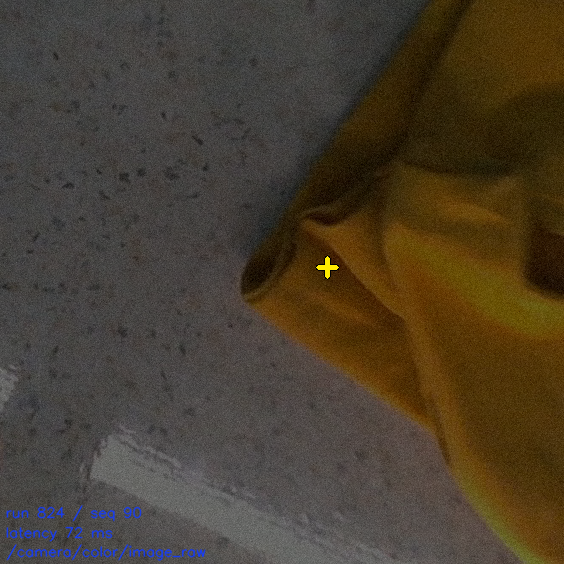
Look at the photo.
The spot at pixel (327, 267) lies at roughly 171 mm from the camera.
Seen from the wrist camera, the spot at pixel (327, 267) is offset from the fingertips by 2 mm to the right.
